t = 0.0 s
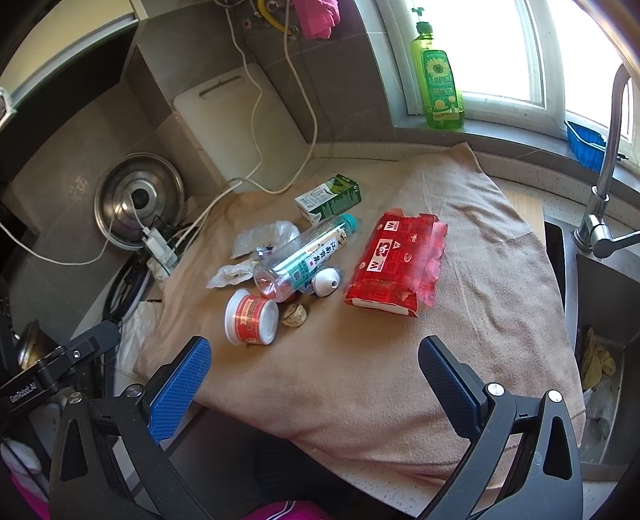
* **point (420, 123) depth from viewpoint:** 46.8 cm
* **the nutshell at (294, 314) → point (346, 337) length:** 6.9 cm
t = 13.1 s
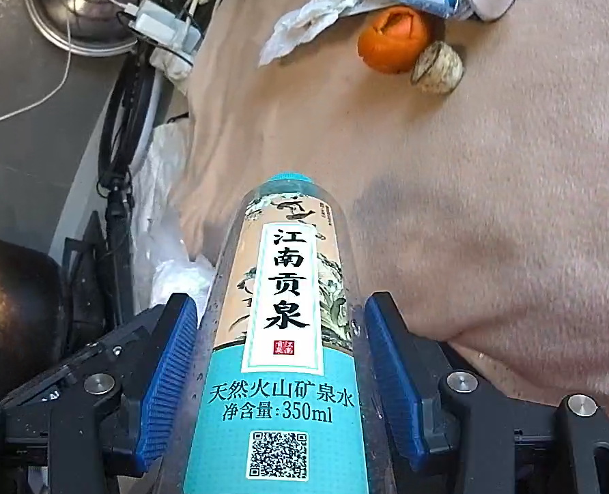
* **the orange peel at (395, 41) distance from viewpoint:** 22.7 cm
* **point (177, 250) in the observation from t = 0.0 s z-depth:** 56.3 cm
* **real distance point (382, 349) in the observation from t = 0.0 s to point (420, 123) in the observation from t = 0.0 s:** 50.9 cm
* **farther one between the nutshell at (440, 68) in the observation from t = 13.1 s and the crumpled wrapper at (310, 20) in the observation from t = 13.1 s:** the crumpled wrapper
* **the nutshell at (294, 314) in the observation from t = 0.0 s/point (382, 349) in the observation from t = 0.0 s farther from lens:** the nutshell at (294, 314) in the observation from t = 0.0 s
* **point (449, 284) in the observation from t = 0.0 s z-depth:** 25.5 cm
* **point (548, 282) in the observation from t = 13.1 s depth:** 15.8 cm
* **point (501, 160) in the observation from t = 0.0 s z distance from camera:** 35.8 cm
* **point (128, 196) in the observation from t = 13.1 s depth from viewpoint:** 56.1 cm
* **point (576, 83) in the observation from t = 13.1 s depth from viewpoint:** 15.8 cm
